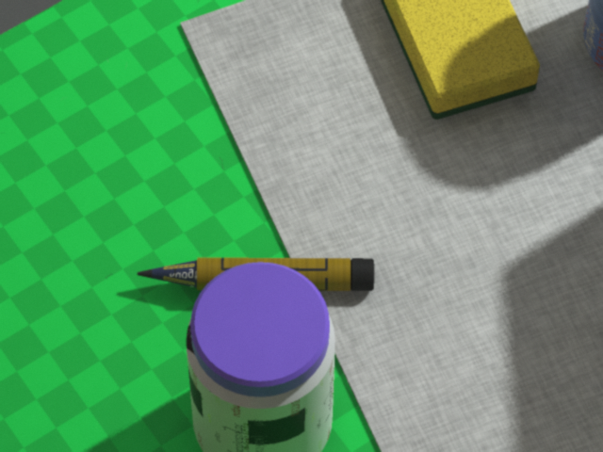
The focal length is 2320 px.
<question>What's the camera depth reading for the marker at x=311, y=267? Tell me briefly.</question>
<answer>Around 1.20 m.</answer>
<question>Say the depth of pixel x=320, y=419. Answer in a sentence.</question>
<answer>I'd say 1.13 m.</answer>
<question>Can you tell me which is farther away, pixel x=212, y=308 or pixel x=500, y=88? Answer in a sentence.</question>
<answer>Pixel x=500, y=88 is the more distant one.</answer>
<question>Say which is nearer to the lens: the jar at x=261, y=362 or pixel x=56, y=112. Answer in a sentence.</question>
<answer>Pretty sure it's the jar at x=261, y=362.</answer>
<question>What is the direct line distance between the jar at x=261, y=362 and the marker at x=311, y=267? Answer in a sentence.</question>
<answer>That's roughly 0.14 m.</answer>
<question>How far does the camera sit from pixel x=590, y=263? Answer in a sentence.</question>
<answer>I'd say 1.22 m.</answer>
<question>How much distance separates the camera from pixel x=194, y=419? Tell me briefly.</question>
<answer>Approximately 1.15 m.</answer>
